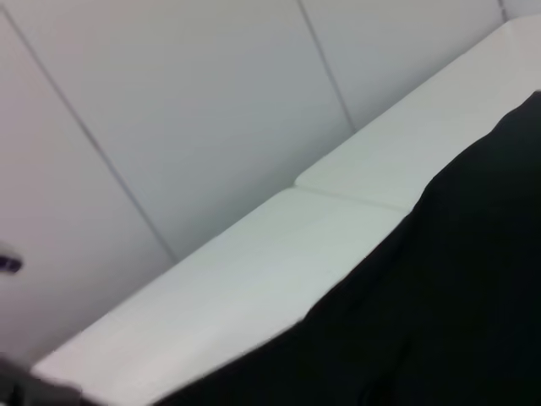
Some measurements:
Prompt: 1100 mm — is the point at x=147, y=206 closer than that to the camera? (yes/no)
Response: Yes

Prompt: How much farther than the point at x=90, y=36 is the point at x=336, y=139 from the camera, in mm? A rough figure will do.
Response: 205 mm

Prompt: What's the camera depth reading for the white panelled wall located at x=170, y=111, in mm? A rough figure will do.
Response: 775 mm

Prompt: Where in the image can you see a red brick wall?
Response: I don't see a red brick wall.

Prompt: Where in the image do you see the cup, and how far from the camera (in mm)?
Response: This photo doesn't show any cup.

